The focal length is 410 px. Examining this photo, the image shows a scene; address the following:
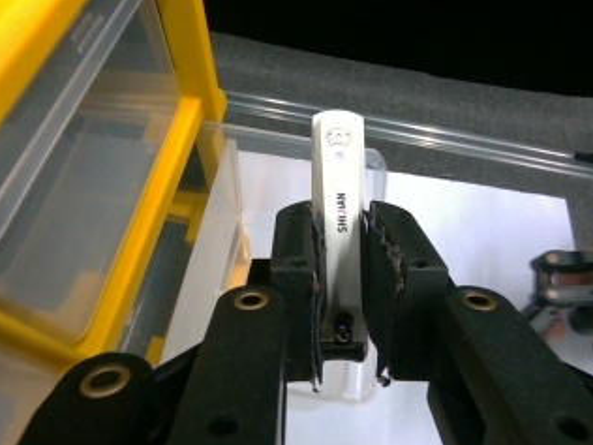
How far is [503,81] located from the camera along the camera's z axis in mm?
1237

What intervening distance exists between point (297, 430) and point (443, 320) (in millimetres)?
288

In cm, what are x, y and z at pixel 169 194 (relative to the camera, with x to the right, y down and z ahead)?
(-5.4, -1.2, 17.5)

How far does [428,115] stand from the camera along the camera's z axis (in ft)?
4.345

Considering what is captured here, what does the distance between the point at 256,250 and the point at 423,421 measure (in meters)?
0.203

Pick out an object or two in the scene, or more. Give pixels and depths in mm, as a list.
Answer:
- slim white stick [340,214]: 92 mm

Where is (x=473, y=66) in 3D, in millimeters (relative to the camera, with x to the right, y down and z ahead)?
(534, -470, 1215)

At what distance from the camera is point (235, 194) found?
9.17 inches

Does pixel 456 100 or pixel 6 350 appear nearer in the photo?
pixel 6 350

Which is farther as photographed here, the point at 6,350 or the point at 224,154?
the point at 224,154

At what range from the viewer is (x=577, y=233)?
44.16 inches

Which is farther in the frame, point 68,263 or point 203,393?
point 68,263

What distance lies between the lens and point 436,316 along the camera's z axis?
0.073m

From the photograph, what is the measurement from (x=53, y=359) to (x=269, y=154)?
0.133 m

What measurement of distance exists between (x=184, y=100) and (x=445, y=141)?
1217mm

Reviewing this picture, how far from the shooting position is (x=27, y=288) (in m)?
0.109

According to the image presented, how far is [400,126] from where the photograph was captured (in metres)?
1.281

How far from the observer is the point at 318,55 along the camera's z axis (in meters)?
1.437
